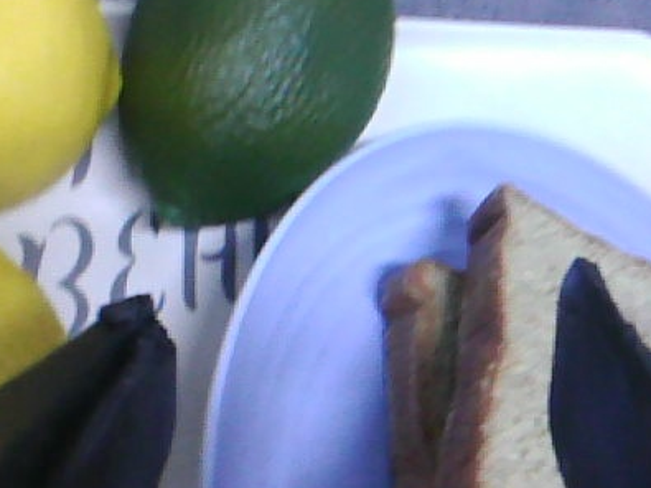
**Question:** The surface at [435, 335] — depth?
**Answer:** I'd say 0.218 metres.

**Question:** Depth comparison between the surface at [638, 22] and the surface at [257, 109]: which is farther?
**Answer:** The surface at [638, 22].

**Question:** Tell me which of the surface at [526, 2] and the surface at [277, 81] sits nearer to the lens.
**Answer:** Should be the surface at [277, 81].

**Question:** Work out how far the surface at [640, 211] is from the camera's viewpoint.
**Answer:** 0.283 metres from the camera.

